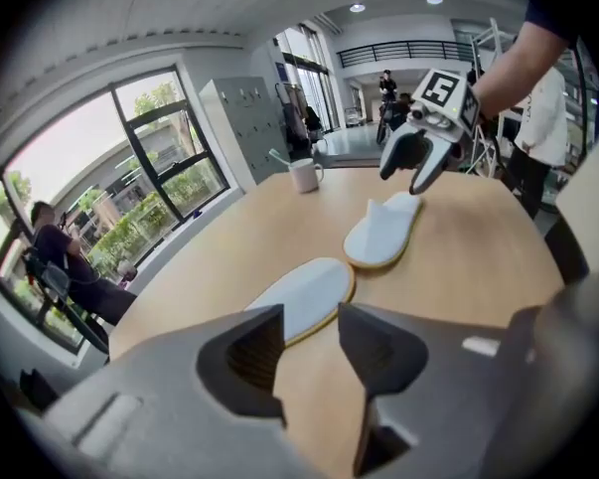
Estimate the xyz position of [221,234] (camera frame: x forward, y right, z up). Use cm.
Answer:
(44.3, -24.8, 1.5)

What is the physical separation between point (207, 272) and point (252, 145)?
6.256 feet

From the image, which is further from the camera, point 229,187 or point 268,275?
point 229,187

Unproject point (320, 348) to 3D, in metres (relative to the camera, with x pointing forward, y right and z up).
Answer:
(0.164, 0.025, -0.136)

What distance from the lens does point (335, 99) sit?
163.11 inches

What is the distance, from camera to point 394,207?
29.1 cm

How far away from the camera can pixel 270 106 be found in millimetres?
1690

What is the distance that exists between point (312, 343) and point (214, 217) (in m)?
2.123

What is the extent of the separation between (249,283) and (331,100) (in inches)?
258.26

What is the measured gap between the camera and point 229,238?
0.412 metres

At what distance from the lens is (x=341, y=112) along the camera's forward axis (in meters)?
4.434

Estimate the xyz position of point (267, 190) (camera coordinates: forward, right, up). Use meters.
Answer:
(0.594, -0.133, 0.204)

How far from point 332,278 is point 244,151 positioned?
76.84 inches

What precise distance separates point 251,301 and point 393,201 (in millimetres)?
368

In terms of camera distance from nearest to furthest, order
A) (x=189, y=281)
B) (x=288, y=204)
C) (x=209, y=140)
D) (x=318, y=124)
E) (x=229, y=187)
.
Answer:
1. (x=189, y=281)
2. (x=288, y=204)
3. (x=209, y=140)
4. (x=229, y=187)
5. (x=318, y=124)

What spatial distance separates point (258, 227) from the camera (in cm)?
40.9

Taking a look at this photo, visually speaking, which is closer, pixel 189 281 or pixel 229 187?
pixel 189 281

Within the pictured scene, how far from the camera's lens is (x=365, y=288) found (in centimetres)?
20.3

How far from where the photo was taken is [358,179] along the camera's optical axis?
1.476 ft

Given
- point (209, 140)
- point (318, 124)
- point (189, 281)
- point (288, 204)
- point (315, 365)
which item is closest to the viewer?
point (315, 365)

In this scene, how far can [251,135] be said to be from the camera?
162.2cm

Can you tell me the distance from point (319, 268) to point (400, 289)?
4.91 inches

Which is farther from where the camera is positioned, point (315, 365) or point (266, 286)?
point (266, 286)
